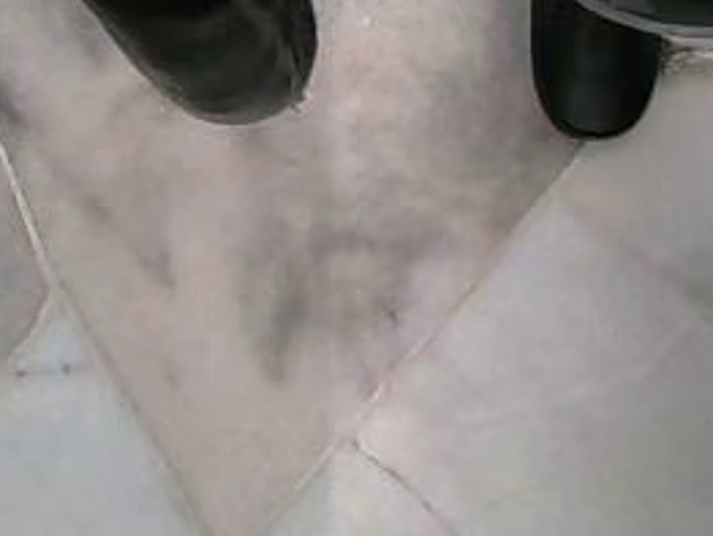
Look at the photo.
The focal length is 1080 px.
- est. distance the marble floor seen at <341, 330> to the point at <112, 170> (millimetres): 154
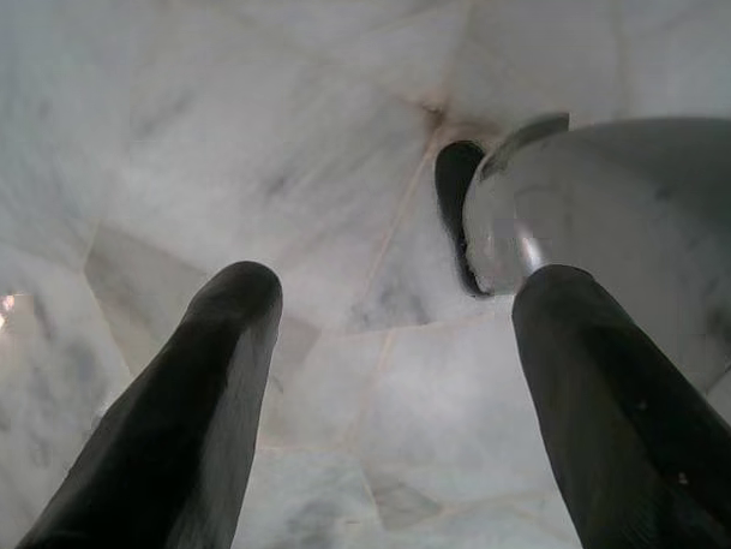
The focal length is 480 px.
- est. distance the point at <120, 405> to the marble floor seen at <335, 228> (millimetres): 538
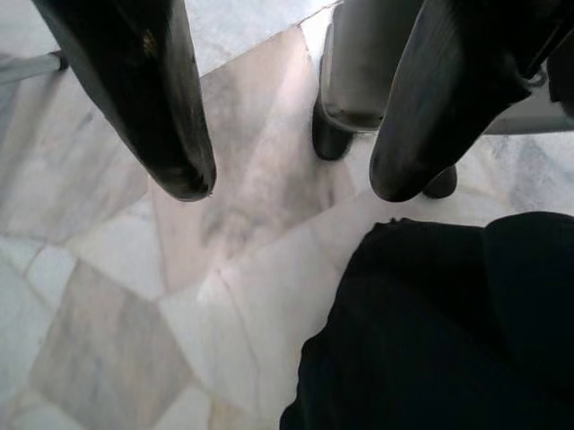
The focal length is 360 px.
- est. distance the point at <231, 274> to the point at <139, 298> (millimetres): 169
